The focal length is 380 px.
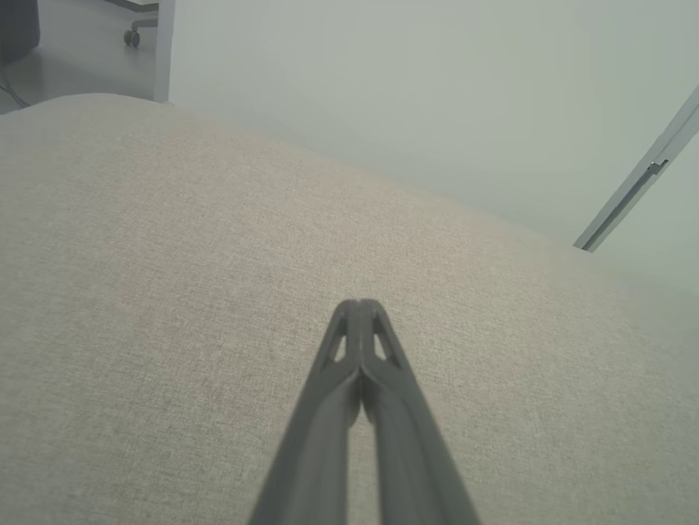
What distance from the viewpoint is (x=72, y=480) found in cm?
15.6

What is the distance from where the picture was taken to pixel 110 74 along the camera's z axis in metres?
1.673

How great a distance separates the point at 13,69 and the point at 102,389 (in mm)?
1875

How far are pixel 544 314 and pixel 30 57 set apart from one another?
6.881 feet

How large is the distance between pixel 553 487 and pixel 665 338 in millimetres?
294

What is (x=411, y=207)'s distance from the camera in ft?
1.514

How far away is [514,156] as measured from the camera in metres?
0.809

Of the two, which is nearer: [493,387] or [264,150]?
[493,387]

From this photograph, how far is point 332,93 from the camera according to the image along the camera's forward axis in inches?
30.29

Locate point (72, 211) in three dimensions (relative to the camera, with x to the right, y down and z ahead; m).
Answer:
(-0.194, -0.036, 0.273)

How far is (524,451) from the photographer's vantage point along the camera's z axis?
0.771 feet

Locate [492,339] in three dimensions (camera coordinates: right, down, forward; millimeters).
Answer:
(117, 63, 301)

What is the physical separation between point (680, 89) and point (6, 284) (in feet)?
3.448

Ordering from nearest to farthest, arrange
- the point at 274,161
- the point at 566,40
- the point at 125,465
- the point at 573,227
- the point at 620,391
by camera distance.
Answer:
the point at 125,465 → the point at 620,391 → the point at 274,161 → the point at 566,40 → the point at 573,227

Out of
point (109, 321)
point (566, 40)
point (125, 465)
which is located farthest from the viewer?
point (566, 40)

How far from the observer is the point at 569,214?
2.860 feet

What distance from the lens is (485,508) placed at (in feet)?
0.660

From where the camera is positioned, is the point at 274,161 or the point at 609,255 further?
the point at 609,255

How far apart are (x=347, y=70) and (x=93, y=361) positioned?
2.307 feet

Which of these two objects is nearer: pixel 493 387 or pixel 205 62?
pixel 493 387

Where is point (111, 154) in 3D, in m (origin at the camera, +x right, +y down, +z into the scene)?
(-0.212, -0.096, 0.348)

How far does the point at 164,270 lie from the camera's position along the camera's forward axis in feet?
0.837

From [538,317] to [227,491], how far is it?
0.299 metres
